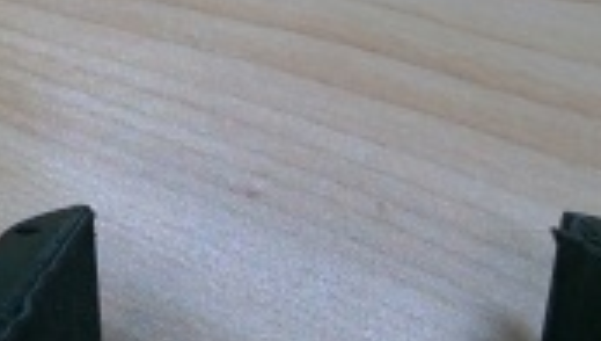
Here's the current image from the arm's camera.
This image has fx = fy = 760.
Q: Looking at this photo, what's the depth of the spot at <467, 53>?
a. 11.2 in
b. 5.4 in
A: b
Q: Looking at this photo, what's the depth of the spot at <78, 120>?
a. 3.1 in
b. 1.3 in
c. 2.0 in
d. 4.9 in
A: d
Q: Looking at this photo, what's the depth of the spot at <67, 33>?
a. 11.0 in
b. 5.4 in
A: b
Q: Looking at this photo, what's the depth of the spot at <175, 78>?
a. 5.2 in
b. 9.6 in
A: a
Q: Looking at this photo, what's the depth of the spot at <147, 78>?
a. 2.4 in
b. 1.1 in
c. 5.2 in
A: c
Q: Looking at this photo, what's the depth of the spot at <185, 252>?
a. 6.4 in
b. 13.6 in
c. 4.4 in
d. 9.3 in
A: c
